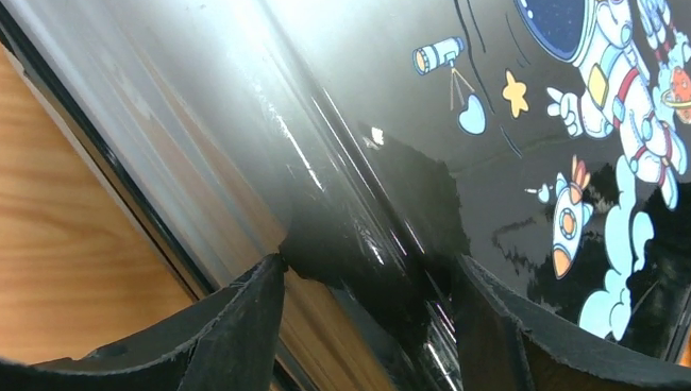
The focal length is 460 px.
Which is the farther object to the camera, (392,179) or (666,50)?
(666,50)

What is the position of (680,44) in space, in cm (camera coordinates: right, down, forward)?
(22.6, -10.2, 29.8)

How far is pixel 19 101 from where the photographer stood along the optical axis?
294 mm

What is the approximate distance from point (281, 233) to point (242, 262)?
0.018 metres

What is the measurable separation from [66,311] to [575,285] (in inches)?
11.53

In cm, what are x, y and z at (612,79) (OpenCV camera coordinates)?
(14.0, -6.1, 23.3)

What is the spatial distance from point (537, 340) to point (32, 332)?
305mm

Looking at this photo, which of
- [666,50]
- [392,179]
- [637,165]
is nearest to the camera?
[392,179]

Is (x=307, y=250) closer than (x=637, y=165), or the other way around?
(x=307, y=250)

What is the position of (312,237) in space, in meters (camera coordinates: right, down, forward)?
(-0.009, 0.012, 0.132)

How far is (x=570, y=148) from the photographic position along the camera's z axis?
0.202 m

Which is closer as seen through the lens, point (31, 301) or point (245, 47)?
point (245, 47)

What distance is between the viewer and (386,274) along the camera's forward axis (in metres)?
0.138

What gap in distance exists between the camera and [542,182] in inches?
7.38

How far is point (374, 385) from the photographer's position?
14.5 cm

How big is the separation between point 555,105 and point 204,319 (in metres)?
0.173

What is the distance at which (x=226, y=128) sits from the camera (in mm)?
122

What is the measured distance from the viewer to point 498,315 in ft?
0.311

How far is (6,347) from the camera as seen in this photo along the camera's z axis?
27.3 centimetres

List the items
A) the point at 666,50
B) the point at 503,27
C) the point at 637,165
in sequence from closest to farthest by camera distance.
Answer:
the point at 503,27
the point at 637,165
the point at 666,50

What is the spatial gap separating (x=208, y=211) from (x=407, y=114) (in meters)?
0.069

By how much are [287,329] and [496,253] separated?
81 mm

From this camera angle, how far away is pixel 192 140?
0.406 ft
